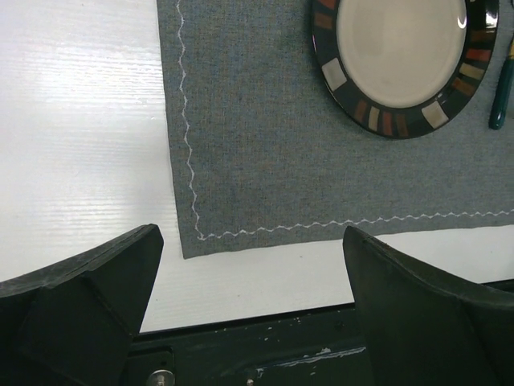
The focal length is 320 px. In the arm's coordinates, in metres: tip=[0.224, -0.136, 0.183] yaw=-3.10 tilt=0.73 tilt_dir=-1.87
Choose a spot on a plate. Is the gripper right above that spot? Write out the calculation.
Plate: pixel (404, 63)
Spot straight below the gripper: (208, 176)
Offset right in the picture ≈ 0.214 m
Offset up in the picture ≈ 0.117 m
Picture right, in the arm's axes = (cos(yaw), sin(yaw)) = (cos(-3.10), sin(-3.10)) = (-0.999, -0.042)
Picture up, in the arm's axes = (-sin(yaw), cos(yaw)) = (0.042, -0.999)
Move = offset right · picture right + offset up · picture up = 0.214 · (-0.999, -0.042) + 0.117 · (0.042, -0.999) = (-0.209, -0.126) m
Goal = tip + move = (0.224, -0.136) + (-0.209, -0.126) = (0.015, -0.262) m
Length of the move = √((-0.209)² + (-0.126)²) = 0.244 m
Lined up (within 0.02 m)? 0.244 ≥ 0.02, so no
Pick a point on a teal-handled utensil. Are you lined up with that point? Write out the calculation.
Teal-handled utensil: pixel (496, 120)
Spot straight below the gripper: (208, 176)
Offset right in the picture ≈ 0.364 m
Offset up in the picture ≈ 0.060 m
Picture right, in the arm's axes = (cos(yaw), sin(yaw)) = (cos(-3.10), sin(-3.10)) = (-0.999, -0.042)
Picture up, in the arm's axes = (-sin(yaw), cos(yaw)) = (0.042, -0.999)
Move = offset right · picture right + offset up · picture up = 0.364 · (-0.999, -0.042) + 0.060 · (0.042, -0.999) = (-0.361, -0.075) m
Goal = tip + move = (0.224, -0.136) + (-0.361, -0.075) = (-0.137, -0.211) m
Length of the move = √((-0.361)² + (-0.075)²) = 0.369 m
Lined up (within 0.02 m)? 0.369 ≥ 0.02, so no
